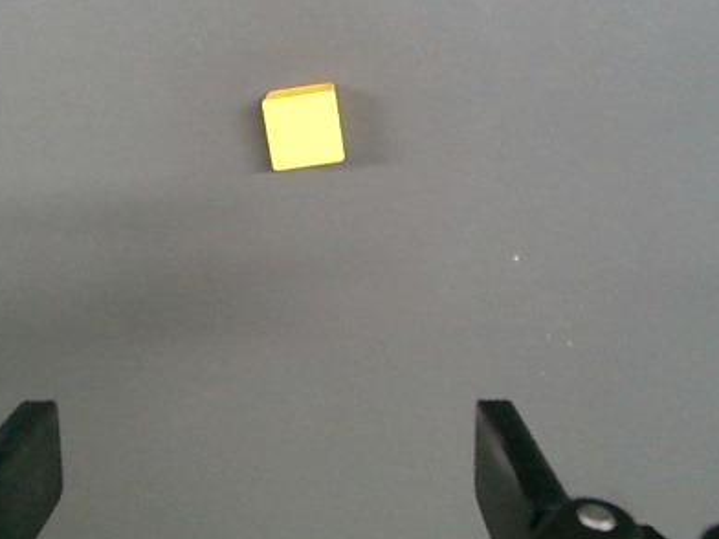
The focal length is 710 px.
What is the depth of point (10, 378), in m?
0.59
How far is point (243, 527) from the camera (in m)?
0.62
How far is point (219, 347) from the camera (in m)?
0.58
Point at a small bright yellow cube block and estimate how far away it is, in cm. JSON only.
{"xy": [301, 116], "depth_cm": 48.5}
